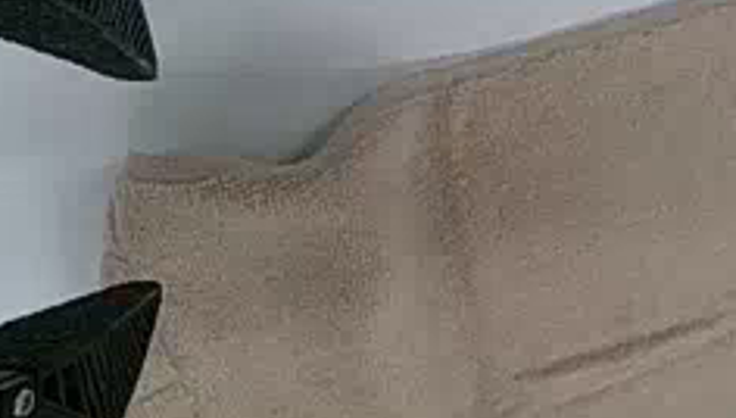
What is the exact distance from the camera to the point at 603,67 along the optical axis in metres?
0.274

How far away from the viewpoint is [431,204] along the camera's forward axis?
277 millimetres

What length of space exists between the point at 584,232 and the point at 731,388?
13.9cm

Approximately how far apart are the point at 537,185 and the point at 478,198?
0.027 meters

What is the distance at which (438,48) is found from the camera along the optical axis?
25.8 centimetres

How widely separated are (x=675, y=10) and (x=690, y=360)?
177 millimetres

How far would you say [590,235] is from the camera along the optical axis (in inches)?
11.78

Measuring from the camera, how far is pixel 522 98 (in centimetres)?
27.0

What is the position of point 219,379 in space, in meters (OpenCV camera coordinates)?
(-0.061, 0.070, 0.285)

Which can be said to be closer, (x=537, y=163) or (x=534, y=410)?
(x=537, y=163)

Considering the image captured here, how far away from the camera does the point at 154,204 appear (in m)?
0.252

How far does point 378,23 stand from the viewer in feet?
0.822

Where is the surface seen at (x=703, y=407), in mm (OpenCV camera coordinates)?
(177, 105, 353)

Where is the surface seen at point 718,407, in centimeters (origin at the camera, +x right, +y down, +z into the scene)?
(18.7, 10.6, 35.5)

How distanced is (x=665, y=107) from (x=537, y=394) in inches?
5.77

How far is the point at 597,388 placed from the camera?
332mm

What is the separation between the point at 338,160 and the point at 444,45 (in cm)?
6.1

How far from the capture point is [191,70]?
243mm

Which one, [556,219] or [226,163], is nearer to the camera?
[226,163]

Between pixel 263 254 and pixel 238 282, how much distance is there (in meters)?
0.015

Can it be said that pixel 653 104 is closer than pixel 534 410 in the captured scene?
Yes
